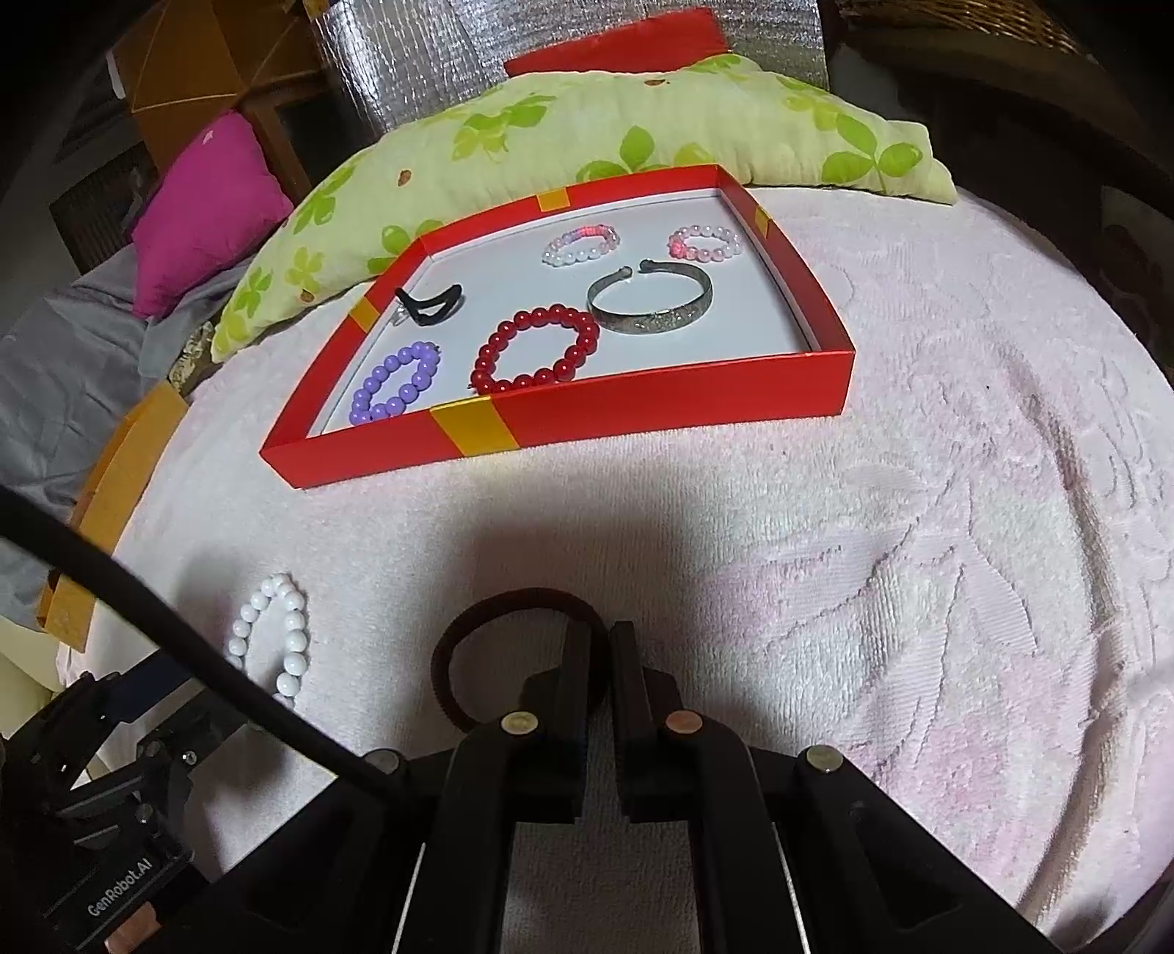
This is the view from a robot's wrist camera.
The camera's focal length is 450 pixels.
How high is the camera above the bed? The camera is at 121 mm.
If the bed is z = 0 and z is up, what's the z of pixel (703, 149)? It's 43 mm up.
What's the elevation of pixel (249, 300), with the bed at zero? It's 51 mm up.
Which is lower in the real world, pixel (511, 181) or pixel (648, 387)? Pixel (648, 387) is lower.
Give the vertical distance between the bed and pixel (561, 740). Its height is 39 mm.
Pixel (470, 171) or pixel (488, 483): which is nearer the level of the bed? It's pixel (488, 483).
